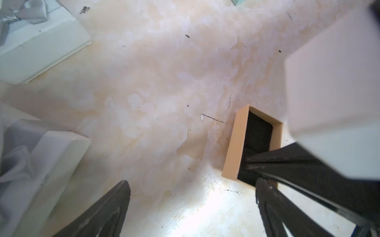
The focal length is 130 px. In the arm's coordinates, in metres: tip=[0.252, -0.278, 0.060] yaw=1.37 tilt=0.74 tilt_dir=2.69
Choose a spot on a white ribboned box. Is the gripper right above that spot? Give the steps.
White ribboned box: pixel (41, 47)
Spot straight below the gripper: (181, 175)
Offset right in the image ≈ -0.125 m
Offset up in the image ≈ 0.104 m
Image right, in the arm's axes = (cos(yaw), sin(yaw)) = (cos(1.37), sin(1.37)) = (0.199, 0.980)
Image up, in the arm's axes = (-sin(yaw), cos(yaw)) = (-0.980, 0.199)
Move = offset right · image right + offset up · image up = -0.125 · (0.199, 0.980) + 0.104 · (-0.980, 0.199) = (-0.127, -0.102) m
Goal = tip + move = (0.252, -0.278) + (-0.127, -0.102) = (0.125, -0.380) m
Distance to move = √((-0.127)² + (-0.102)²) = 0.163 m
Lined up (within 0.02 m)? 0.163 ≥ 0.02, so no
